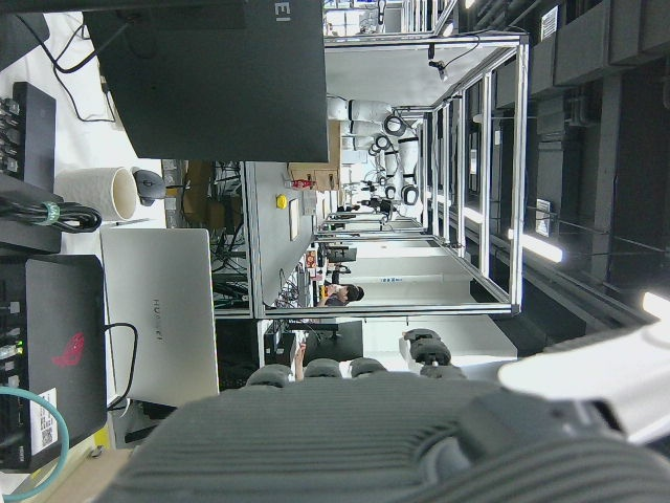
### What's the as-the-crow-flies distance from the laptop at (157, 314) to point (213, 376)? Reply in plain English.
The distance is about 147 millimetres.

### Any idea how far point (101, 456) is from the black monitor at (208, 73)? Reply in plain English.
About 614 millimetres.

